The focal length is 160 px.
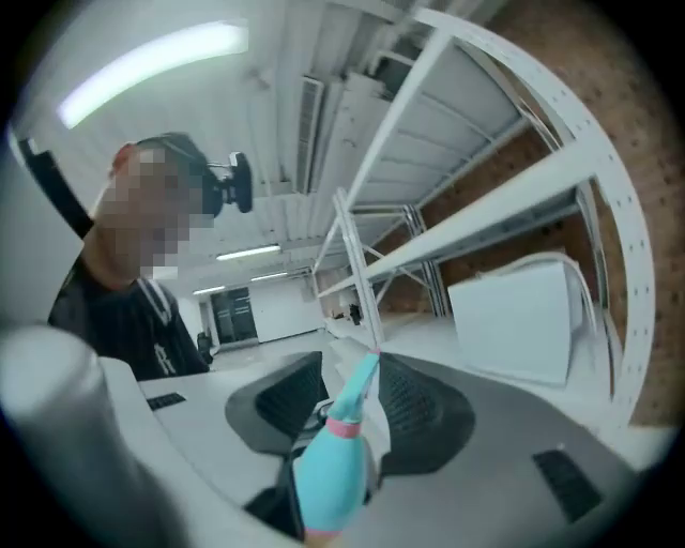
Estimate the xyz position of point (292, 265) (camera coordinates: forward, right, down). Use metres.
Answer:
(5.146, -1.761, -0.283)

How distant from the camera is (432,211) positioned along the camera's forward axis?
3.581ft

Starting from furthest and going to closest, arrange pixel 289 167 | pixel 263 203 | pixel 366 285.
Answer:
pixel 263 203 → pixel 289 167 → pixel 366 285

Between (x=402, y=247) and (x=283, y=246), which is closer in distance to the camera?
(x=402, y=247)

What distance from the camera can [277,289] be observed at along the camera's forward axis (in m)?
5.571

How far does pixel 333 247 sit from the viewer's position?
5.585 feet

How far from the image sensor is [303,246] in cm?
391.9

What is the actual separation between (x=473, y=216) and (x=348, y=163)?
5.119ft

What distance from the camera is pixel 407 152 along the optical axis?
596 mm

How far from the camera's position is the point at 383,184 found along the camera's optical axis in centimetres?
82.4

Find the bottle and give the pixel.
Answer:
(330, 476)

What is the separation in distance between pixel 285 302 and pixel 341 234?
4958 mm

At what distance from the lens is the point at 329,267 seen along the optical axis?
2678 millimetres

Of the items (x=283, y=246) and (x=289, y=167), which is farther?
(x=283, y=246)

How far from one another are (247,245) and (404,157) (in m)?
3.683

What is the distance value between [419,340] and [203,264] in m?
4.562

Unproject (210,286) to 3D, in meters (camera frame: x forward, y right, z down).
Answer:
(4.134, -4.217, 0.363)

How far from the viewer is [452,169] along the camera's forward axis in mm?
755
